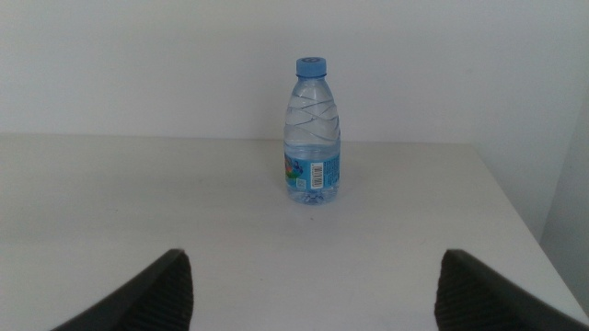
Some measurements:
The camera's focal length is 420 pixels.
the spot at (105, 111) distance from lens (inches): 26.6
the spot at (198, 166)/the spot at (96, 234) closer to camera: spot at (96, 234)
lens-to-spot at (241, 158) distance (inches): 24.0
the spot at (66, 130) camera distance (inches): 27.4
range to the spot at (294, 197) (inches): 19.7
the spot at (2, 249) depth (from camera) (inches): 16.6
